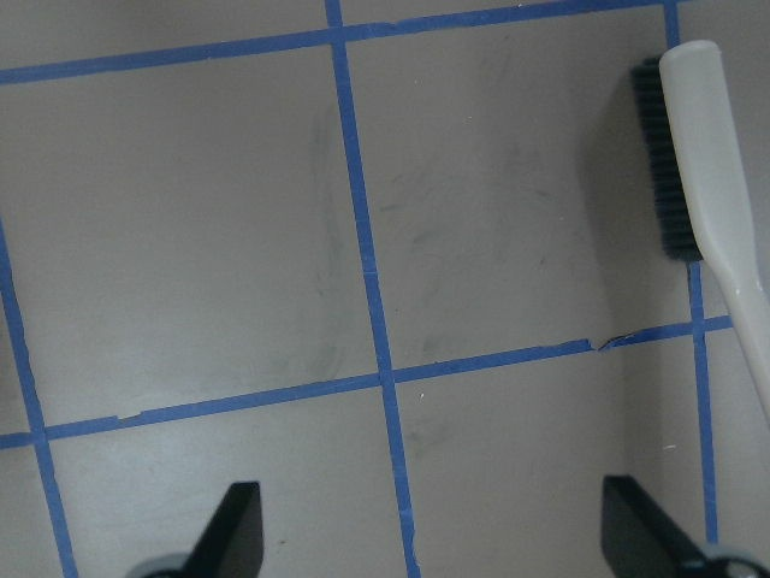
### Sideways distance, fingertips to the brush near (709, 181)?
Right by 19.0 centimeters

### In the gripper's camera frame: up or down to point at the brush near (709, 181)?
Up

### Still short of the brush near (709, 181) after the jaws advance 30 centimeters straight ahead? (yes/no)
No

